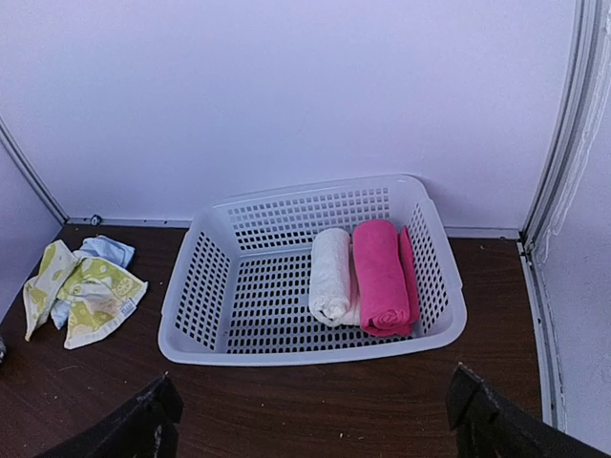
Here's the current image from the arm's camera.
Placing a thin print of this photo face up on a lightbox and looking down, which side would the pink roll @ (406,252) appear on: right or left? Right
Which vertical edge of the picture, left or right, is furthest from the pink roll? Left
